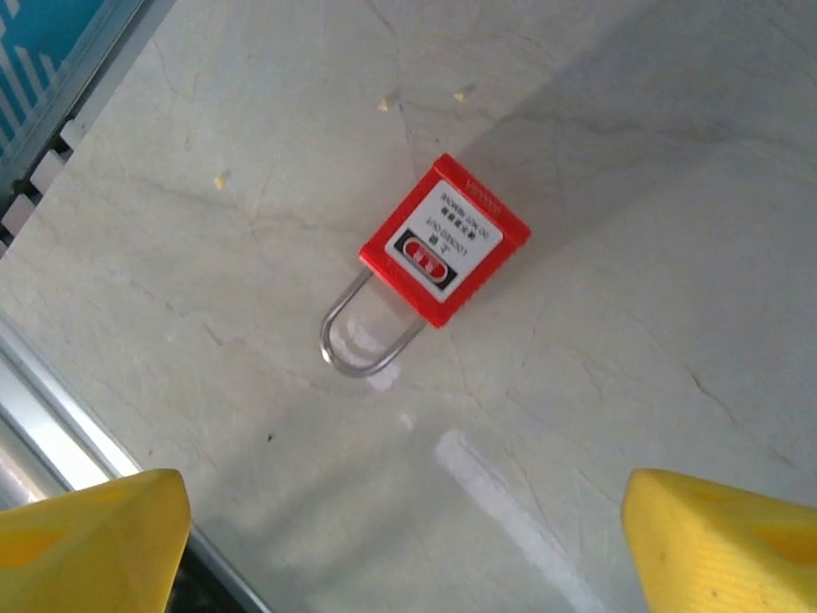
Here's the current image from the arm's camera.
Work out how much the end effector should move sideways and vertically to point at the red padlock at pixel (443, 242). Give it in cm. Positive means right and down.

[+1.3, -2.0]

How far away along the pointing direction is the red padlock at pixel (443, 242) from the gripper fingertips (cm)?

8.8

